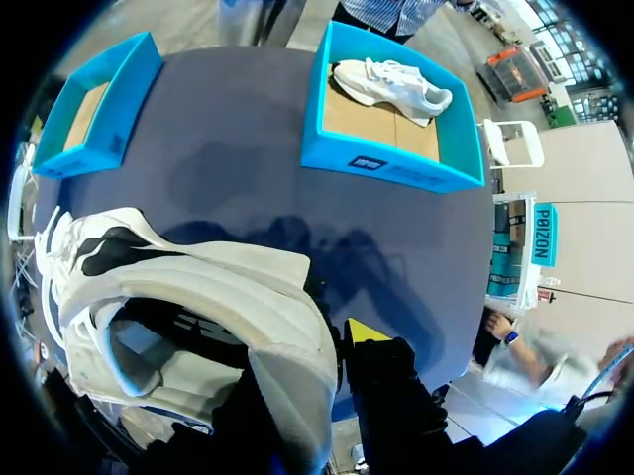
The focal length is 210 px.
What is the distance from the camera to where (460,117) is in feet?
1.253

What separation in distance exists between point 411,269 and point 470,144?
33.7cm

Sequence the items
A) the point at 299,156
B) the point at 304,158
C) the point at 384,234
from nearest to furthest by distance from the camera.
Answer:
the point at 304,158 → the point at 299,156 → the point at 384,234

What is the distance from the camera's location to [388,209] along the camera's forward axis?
0.434 meters

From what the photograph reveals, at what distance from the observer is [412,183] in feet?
1.389

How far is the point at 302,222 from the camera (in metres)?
0.380

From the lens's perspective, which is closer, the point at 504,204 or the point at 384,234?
the point at 384,234

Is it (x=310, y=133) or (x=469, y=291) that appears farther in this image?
(x=469, y=291)

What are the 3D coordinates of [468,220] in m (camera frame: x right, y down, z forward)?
(0.411, -0.069, 0.526)

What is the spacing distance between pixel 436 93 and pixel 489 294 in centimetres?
145.5

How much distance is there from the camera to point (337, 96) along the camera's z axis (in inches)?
14.85

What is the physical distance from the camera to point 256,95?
33.2 centimetres

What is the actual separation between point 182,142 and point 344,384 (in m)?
0.640

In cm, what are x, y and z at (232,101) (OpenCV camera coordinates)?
(-20.2, -29.0, 31.8)

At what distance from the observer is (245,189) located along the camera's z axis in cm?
34.4

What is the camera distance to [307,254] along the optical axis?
38.6cm

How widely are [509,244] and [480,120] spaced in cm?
175.5

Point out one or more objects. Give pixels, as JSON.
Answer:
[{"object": "shoe", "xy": [199, 287]}]
